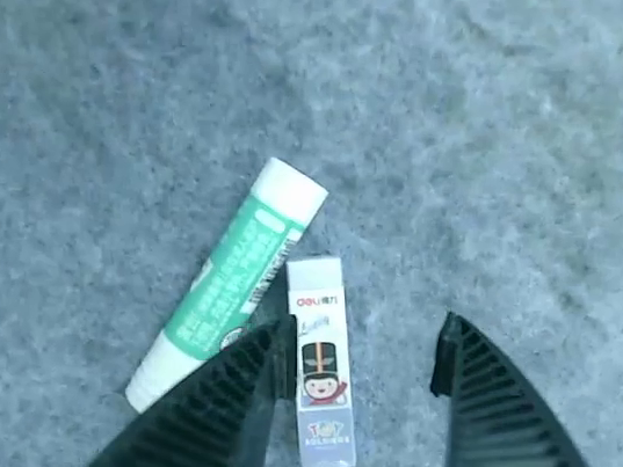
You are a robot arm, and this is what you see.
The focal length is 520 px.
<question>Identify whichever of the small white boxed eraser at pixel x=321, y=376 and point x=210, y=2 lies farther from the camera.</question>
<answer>point x=210, y=2</answer>
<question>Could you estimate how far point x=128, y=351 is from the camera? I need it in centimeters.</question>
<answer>16.4 centimeters</answer>
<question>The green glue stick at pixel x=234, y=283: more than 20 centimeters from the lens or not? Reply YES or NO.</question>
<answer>NO</answer>
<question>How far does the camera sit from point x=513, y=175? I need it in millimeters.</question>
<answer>156 millimeters</answer>
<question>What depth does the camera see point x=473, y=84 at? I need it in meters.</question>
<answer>0.157 meters</answer>
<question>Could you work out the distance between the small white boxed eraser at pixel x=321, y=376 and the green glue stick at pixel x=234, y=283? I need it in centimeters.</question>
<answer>3.5 centimeters</answer>
